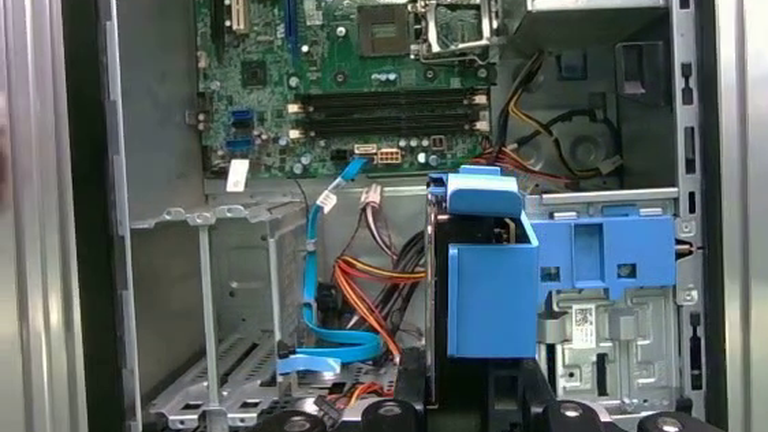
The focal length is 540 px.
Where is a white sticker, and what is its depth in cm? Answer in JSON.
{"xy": [581, 313], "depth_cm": 30.6}
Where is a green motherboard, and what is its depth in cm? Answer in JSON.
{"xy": [314, 81], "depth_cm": 44.9}
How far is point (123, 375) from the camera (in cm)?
30.3
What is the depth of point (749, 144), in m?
0.469
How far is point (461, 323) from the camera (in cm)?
11.9
